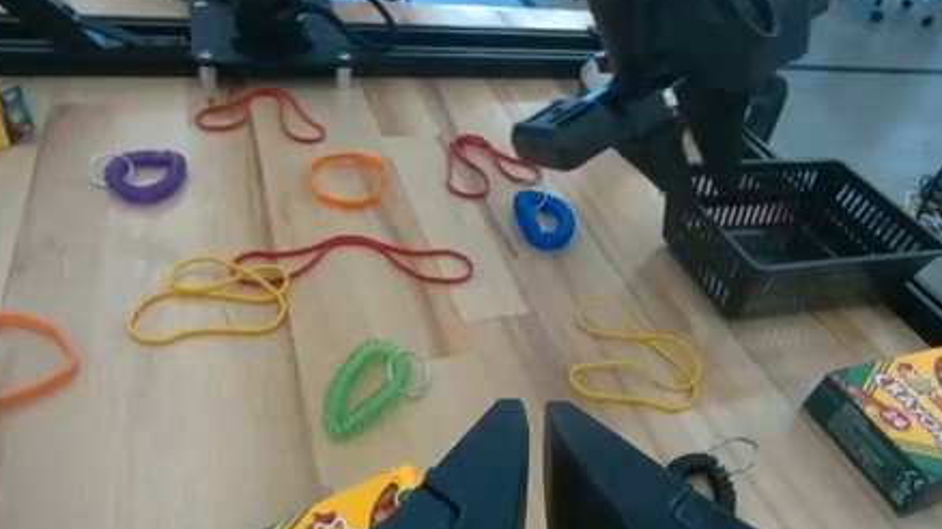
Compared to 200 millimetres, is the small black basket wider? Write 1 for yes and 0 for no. 0
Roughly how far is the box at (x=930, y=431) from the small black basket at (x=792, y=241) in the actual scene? Around 199 millimetres.
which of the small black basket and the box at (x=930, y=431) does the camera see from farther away The small black basket is the farther one.
